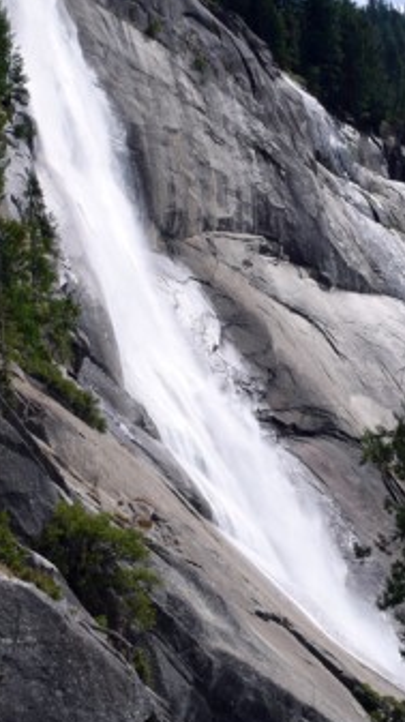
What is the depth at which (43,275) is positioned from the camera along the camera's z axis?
93.1 feet

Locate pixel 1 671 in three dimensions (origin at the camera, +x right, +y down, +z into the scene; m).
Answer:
(-1.84, 2.83, 12.73)

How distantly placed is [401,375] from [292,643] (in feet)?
67.2

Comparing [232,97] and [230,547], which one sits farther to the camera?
[232,97]

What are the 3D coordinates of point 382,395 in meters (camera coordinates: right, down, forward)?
(5.35, 1.02, 40.38)

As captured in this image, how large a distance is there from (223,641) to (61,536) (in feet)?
9.56

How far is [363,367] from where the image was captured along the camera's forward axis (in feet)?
135

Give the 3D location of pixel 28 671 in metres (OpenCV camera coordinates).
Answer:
(-1.61, 2.89, 12.95)

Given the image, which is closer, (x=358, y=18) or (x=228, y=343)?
(x=228, y=343)

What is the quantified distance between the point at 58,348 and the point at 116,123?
53.5 feet

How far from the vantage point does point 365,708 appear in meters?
22.8

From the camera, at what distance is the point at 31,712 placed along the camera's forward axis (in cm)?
1271

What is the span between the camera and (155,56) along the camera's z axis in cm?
4647

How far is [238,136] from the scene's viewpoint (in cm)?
4760

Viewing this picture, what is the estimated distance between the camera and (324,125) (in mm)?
54394

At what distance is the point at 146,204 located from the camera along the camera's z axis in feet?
136

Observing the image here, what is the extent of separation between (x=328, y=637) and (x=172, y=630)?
850cm

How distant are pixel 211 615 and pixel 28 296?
895 cm

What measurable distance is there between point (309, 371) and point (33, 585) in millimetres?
25662

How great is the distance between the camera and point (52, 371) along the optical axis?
984 inches

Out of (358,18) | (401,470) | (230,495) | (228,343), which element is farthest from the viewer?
(358,18)

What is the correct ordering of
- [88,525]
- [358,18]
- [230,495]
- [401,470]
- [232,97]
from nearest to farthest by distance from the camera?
[88,525]
[401,470]
[230,495]
[232,97]
[358,18]
